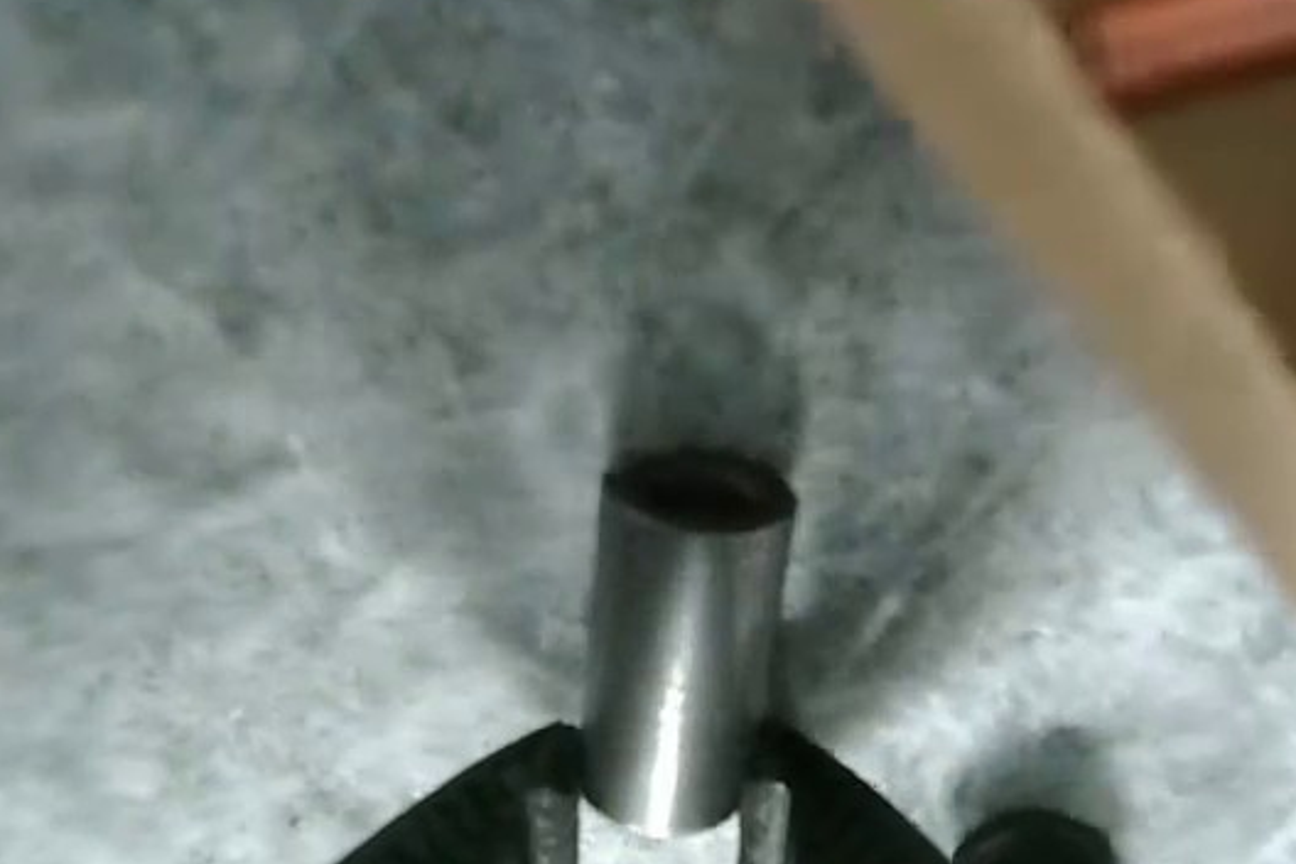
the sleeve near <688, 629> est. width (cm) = 1.8
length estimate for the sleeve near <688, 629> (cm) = 3.8
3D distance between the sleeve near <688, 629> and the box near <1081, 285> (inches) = 2.1
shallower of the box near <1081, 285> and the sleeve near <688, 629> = box
